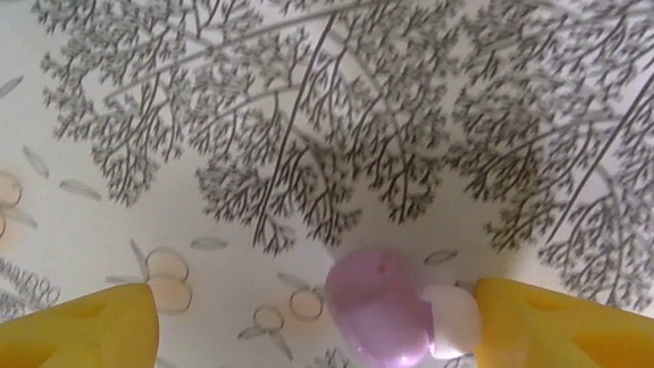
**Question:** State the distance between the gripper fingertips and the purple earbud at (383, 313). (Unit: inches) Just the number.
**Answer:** 0.5

